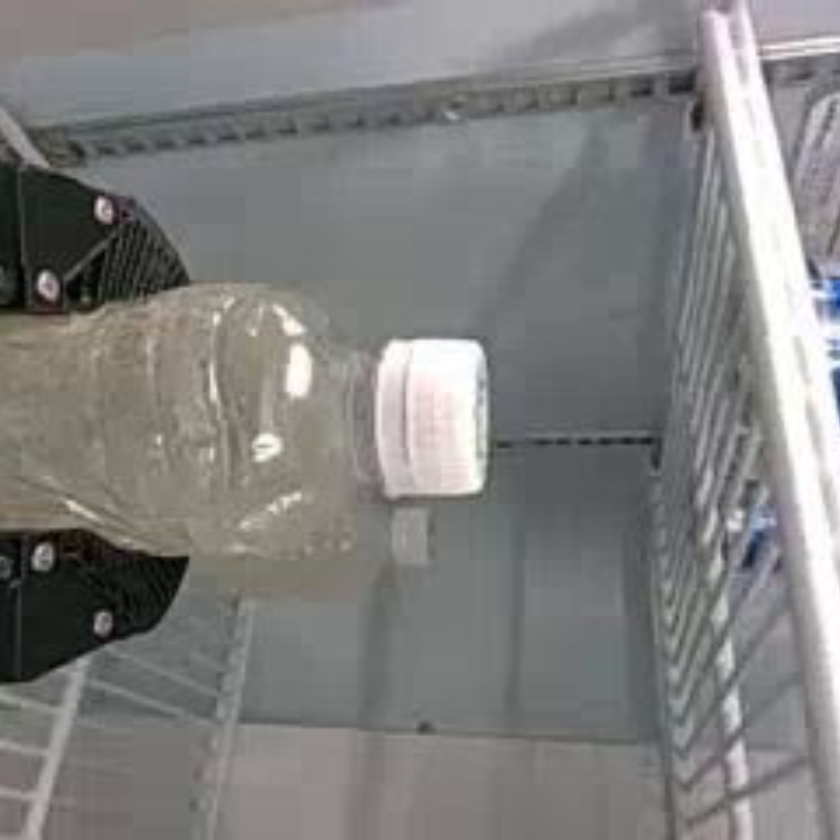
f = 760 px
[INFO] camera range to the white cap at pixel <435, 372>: 13.8 cm
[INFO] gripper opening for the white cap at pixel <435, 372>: 2.1 cm
